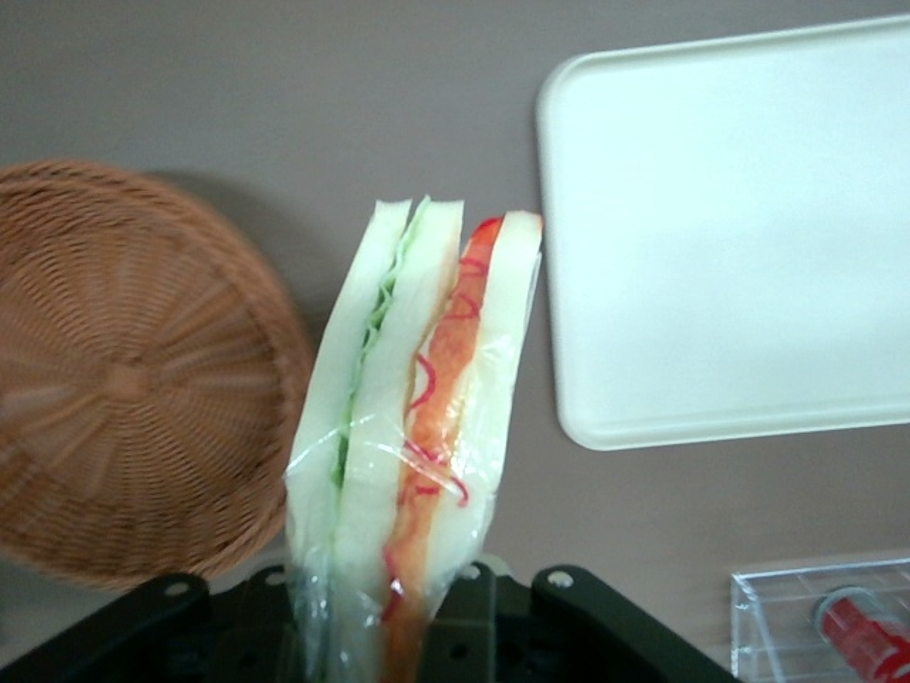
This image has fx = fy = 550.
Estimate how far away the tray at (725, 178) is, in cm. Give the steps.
Physical size ≈ 27.3 cm
Edge pixels: (720, 40), (750, 435)
Size in pixels = √((750 − 720)² + (435 − 40)²) = 396 px
Depth = focal length × physical size / size in pixels = 550 × 27.3 / 396 = 37.9 cm
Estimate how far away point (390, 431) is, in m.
0.123
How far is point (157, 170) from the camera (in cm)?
37.4
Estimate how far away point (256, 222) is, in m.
0.382
